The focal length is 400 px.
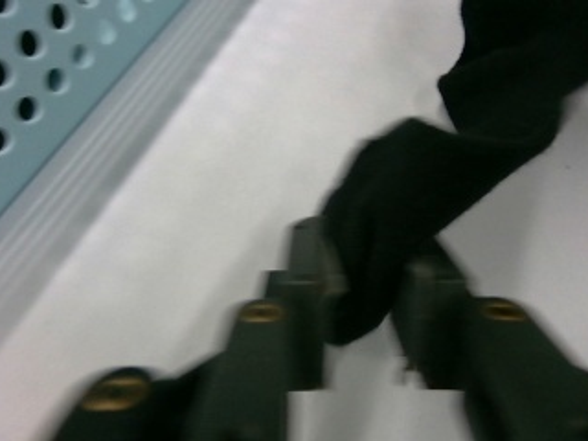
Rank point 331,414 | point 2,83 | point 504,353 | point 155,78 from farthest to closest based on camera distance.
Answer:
point 155,78 > point 2,83 > point 331,414 > point 504,353

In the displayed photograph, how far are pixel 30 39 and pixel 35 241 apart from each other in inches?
2.67

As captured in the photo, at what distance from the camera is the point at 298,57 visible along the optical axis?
0.185 m

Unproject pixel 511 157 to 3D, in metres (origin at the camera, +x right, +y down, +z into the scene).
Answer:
(0.040, -0.012, 0.070)

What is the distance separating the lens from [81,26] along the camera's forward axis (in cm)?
15.4

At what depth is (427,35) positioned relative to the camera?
0.188 m

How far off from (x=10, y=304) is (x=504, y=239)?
0.549ft

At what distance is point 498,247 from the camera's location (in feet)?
0.443

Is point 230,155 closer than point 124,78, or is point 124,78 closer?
point 230,155

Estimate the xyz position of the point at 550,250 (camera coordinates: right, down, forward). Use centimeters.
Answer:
(9.1, 1.1, 13.4)

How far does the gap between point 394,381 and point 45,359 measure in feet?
0.347

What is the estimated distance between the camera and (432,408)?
11.3cm

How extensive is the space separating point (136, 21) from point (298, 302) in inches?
6.32

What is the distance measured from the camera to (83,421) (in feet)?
0.179

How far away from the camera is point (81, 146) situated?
165mm

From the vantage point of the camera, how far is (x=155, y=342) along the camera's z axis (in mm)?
127

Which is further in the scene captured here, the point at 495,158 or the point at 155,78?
the point at 155,78

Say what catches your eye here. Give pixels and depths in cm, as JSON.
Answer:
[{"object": "blue basket", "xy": [17, 101], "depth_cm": 14.0}, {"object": "black sock", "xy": [412, 197], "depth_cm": 7.7}]
